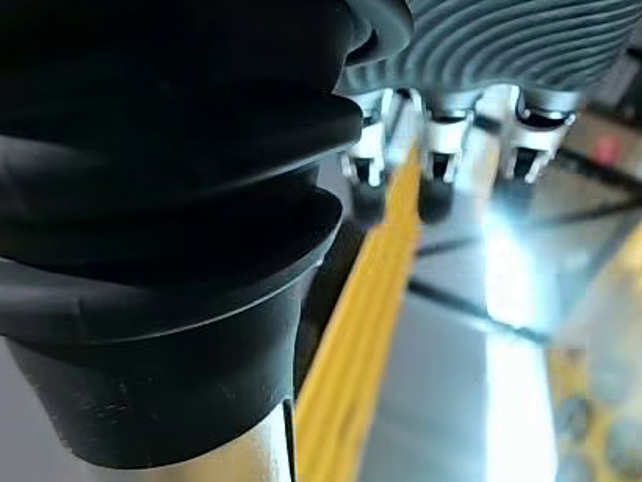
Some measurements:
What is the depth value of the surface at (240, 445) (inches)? About 2.7 in from the camera.
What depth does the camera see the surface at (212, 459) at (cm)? 6.9 cm.
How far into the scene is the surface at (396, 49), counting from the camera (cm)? Roughly 7.6 cm.
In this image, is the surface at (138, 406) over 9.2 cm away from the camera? No.
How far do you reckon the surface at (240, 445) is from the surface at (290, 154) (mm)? ~43 mm
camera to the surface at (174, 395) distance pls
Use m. Looks like 0.063 m.
